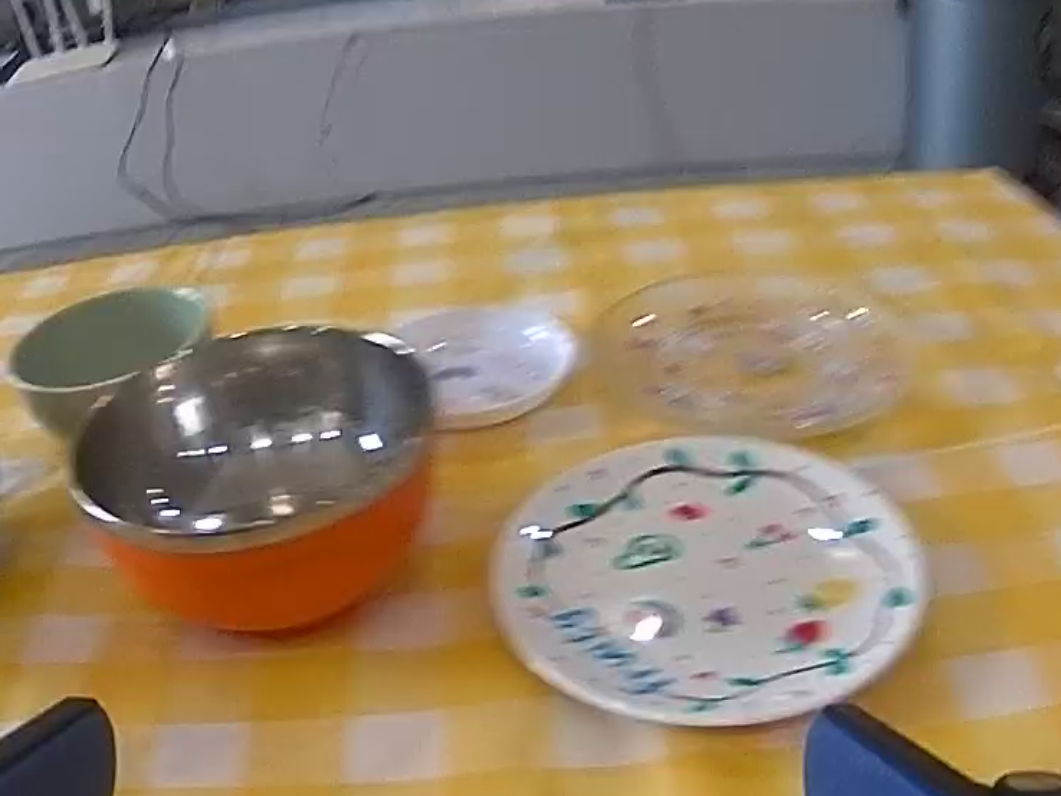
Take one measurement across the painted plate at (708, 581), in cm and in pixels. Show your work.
Physical size ≈ 15.0 cm
Edges: (488, 582), (930, 582)
Apparent size = 930 − 488 = 442 px
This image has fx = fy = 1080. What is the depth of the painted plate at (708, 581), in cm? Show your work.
Depth = focal length × physical size / apparent size = 1080 × 15.0 / 442 = 36.7 cm
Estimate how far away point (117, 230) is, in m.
1.841
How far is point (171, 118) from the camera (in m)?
1.737
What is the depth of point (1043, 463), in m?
0.397
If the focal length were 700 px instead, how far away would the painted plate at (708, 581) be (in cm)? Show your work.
Depth = focal length × physical size / apparent size = 700 × 15.0 / 442 = 23.8 cm
